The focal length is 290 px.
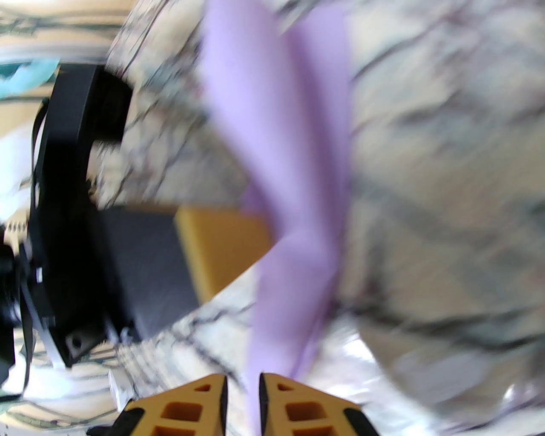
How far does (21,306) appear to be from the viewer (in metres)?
0.11

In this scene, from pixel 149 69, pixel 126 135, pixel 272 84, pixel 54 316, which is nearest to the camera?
pixel 54 316

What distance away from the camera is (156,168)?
0.24m

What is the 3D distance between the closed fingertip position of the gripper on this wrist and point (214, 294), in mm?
29

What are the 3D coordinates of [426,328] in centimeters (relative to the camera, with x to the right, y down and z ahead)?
(5.9, 3.5, 7.5)

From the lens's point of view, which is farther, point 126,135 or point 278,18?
point 126,135

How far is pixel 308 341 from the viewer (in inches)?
4.47

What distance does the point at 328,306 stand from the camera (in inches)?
4.24

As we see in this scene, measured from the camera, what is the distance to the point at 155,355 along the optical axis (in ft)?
1.02

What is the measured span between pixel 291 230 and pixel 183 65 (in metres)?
0.16

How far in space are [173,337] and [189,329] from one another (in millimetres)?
45

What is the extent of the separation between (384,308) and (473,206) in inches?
1.84

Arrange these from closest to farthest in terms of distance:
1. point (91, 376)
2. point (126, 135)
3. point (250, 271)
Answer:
point (250, 271), point (126, 135), point (91, 376)

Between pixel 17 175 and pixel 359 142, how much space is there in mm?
642

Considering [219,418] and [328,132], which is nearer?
[219,418]

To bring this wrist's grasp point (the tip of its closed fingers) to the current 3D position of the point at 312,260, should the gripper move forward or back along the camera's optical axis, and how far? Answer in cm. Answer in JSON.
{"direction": "forward", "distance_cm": 1.9}

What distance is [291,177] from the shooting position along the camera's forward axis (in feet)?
0.36

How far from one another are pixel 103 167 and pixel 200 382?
1.536 feet

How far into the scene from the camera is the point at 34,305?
84 millimetres

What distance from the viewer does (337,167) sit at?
10.0 centimetres

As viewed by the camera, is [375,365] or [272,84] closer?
[375,365]

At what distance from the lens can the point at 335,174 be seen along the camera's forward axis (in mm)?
100

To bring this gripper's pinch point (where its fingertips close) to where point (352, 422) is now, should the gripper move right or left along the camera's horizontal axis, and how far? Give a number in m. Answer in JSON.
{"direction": "right", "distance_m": 0.023}

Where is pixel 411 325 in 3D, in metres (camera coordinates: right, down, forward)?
(0.055, 0.035, 0.079)

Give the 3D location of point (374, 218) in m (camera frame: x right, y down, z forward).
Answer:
(0.043, -0.001, 0.090)

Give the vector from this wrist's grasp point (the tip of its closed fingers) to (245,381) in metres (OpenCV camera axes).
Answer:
(-0.003, 0.051, 0.068)

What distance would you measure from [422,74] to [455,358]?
0.304 ft
